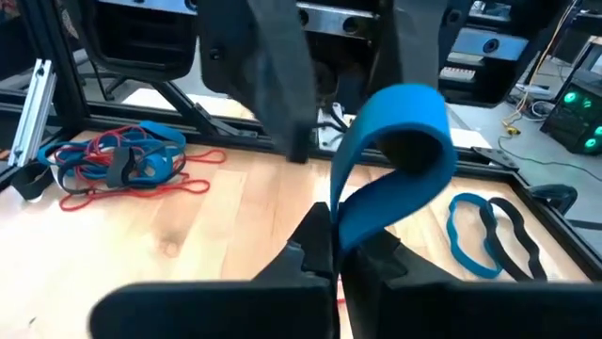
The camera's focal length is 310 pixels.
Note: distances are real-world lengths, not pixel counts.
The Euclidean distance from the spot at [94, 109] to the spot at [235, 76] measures 51 centimeters.
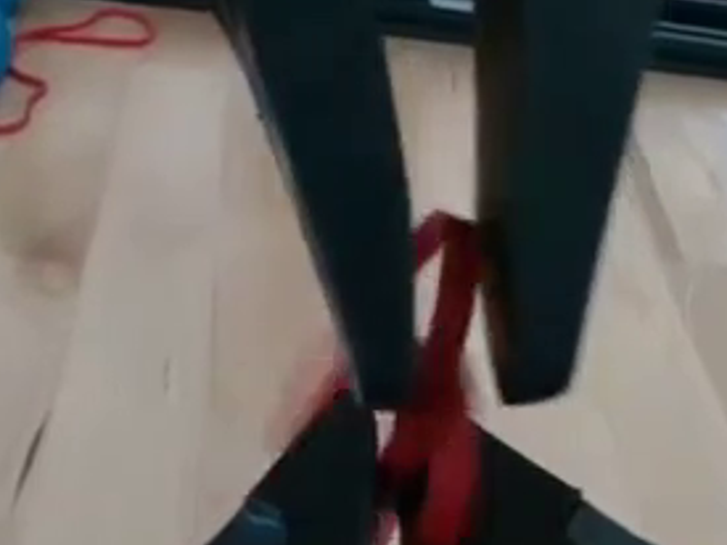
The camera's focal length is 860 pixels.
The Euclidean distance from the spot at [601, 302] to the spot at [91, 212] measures 21 centimeters.
